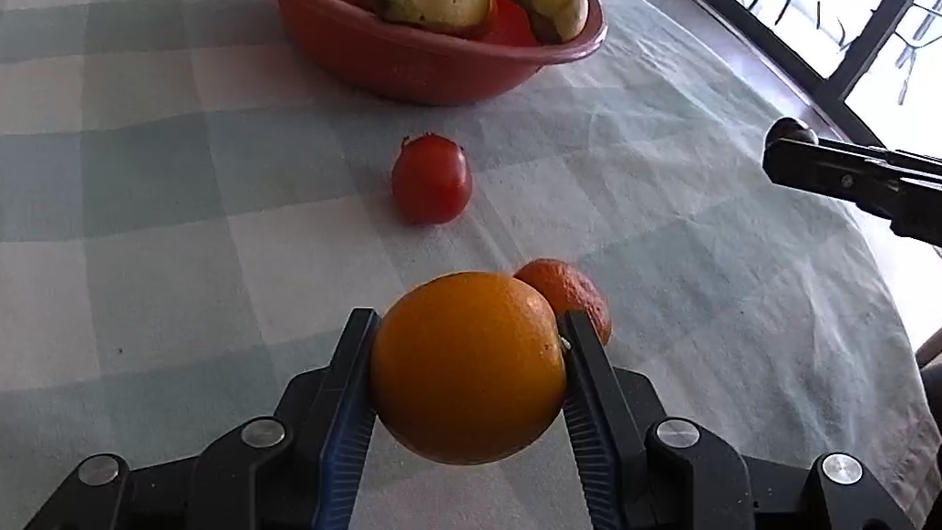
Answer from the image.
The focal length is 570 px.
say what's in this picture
A black gripper is holding an orange fruit above a cloth-covered table with more produce and a red bowl on it.
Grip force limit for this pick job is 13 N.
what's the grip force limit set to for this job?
The grip force limit is 13 N.
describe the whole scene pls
A two-jawed black gripper holds a round orange fruit over a table with a checked cloth. A small red tomato-like item and a wrinkled orange-red fruit sit on the cloth, with a red bowl of yellowish-green produce at the top. Another black mechanical part reaches in from the right, near a bright window or glass door.
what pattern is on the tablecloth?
It has a checked pattern of pale and grey-green squares.
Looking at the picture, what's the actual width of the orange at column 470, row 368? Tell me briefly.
I'd say 3.5 cm.
